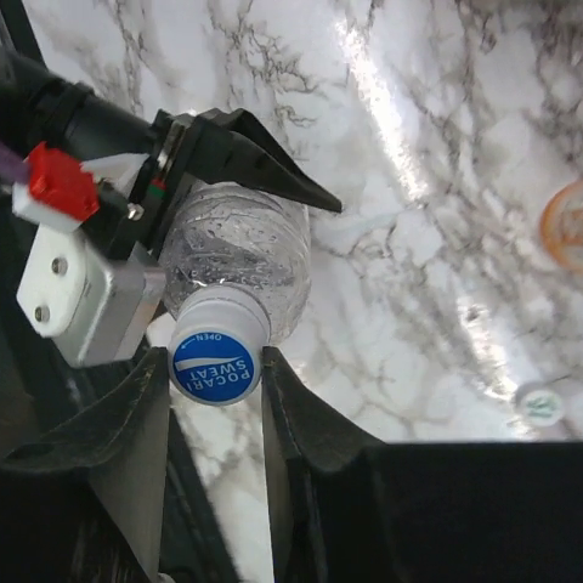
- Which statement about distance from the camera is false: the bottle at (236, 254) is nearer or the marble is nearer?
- the marble is nearer
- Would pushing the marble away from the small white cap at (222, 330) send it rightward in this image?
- yes
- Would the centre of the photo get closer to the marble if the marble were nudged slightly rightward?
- no
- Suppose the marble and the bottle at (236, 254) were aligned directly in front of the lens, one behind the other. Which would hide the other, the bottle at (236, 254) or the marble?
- the bottle
